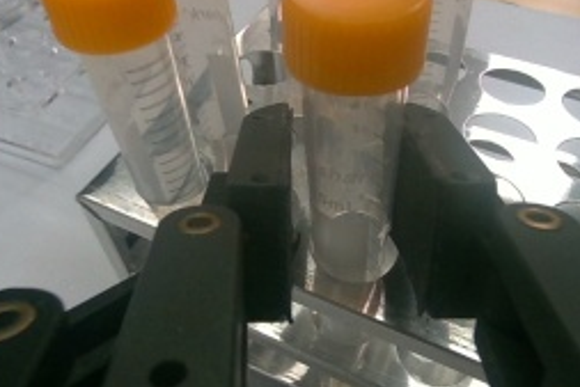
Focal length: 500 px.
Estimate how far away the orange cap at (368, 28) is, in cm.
6.0
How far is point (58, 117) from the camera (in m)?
0.229
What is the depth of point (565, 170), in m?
0.121
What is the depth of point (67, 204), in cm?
20.6
